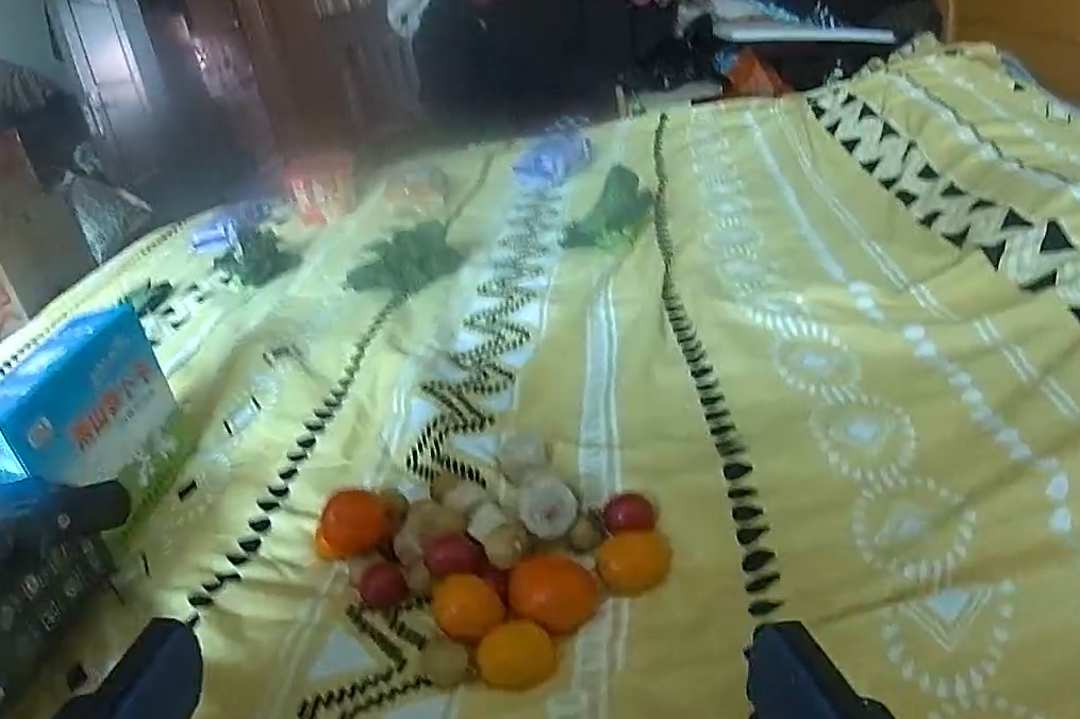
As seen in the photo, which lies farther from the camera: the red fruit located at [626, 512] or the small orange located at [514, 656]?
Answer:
red fruit
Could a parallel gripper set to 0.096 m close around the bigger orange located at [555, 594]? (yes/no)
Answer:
yes
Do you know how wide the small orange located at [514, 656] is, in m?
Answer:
0.039
